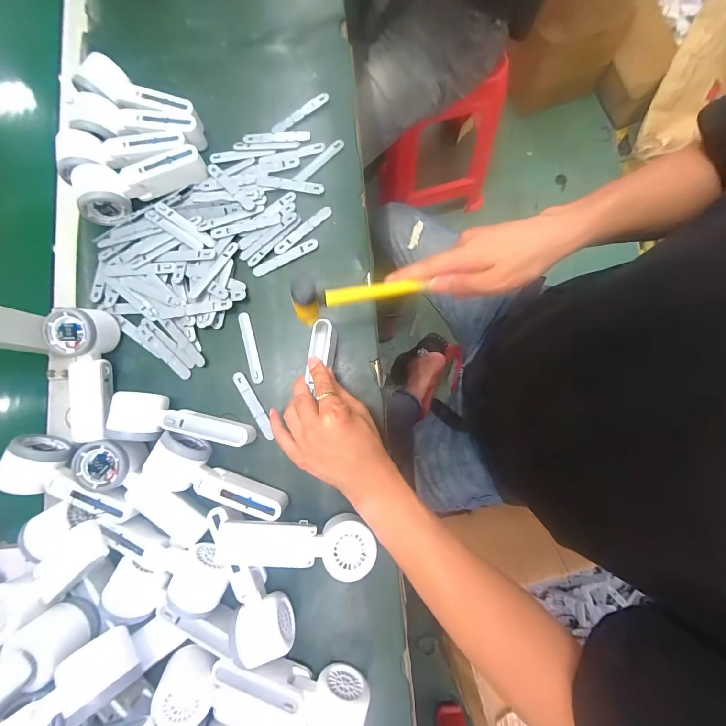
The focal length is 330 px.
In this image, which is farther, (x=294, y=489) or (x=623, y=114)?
(x=623, y=114)

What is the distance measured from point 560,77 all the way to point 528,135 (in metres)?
0.181

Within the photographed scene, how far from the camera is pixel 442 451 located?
0.543 metres

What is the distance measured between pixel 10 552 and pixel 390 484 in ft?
1.532

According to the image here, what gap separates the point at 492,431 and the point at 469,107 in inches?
31.31

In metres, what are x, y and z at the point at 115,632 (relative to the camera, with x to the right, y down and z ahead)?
(-0.250, 0.272, 0.334)

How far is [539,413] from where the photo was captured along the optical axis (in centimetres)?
41.4

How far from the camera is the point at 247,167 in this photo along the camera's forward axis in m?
0.460

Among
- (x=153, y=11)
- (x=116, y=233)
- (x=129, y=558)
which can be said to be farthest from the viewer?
(x=153, y=11)

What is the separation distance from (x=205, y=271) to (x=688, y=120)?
1.398 meters

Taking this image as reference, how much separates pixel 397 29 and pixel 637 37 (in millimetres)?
924

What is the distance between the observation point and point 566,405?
1.263 ft

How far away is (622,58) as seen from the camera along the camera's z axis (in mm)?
1043

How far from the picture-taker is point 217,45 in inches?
19.34

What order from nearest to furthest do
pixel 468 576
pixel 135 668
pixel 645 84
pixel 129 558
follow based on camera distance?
pixel 468 576 → pixel 135 668 → pixel 129 558 → pixel 645 84

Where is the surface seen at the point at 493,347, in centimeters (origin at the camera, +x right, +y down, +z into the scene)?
(19.9, -2.4, 50.3)

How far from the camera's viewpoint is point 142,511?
39.3 centimetres

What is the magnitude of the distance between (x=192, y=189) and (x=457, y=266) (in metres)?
0.383

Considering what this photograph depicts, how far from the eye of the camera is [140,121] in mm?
436

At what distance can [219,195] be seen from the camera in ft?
1.483

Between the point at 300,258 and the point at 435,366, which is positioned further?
the point at 435,366

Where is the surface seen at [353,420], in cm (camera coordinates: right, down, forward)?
(-0.9, 5.7, 32.4)

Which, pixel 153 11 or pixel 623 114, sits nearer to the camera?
pixel 153 11
